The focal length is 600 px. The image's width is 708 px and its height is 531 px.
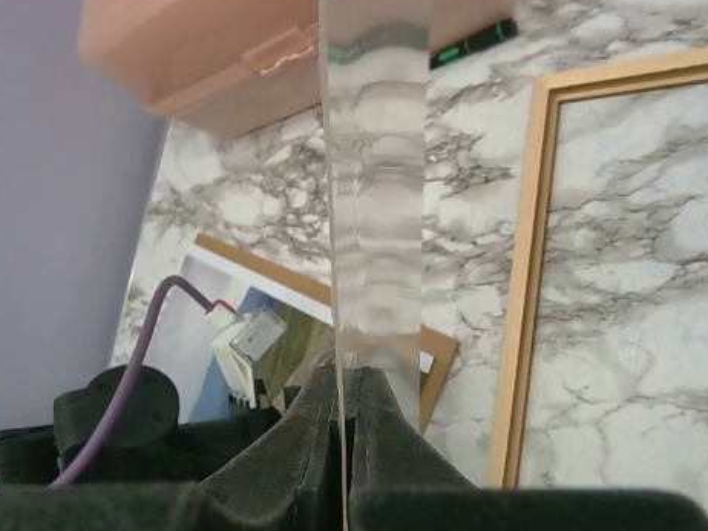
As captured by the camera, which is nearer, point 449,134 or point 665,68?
point 665,68

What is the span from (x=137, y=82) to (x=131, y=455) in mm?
448

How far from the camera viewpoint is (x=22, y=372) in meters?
0.793

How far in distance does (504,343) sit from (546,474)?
11.0 centimetres

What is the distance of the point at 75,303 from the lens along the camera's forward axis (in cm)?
84.8

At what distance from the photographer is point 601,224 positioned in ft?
1.590

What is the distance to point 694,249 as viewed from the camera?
0.438m

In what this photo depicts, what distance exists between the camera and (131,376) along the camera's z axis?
36.8 cm

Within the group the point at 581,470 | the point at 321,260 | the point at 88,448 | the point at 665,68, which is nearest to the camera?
the point at 88,448

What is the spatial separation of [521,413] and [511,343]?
5.8cm

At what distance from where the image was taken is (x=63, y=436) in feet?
1.126

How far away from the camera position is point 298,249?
0.678m

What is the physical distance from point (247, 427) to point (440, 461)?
375 mm

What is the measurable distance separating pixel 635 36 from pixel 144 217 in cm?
66.3

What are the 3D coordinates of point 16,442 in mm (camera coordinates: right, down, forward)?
(-219, 115, 388)

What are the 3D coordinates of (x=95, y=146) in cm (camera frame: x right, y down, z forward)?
(-36.2, -16.6, 86.7)

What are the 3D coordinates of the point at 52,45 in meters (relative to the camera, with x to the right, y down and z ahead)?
(-0.396, -0.288, 0.819)

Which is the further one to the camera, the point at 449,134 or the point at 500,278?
the point at 449,134

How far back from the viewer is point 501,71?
0.582 meters

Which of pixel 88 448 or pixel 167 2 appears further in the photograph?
pixel 167 2

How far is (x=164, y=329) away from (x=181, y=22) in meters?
0.375

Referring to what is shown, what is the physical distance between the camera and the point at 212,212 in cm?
78.6

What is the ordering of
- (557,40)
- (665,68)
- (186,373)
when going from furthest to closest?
(186,373) → (557,40) → (665,68)
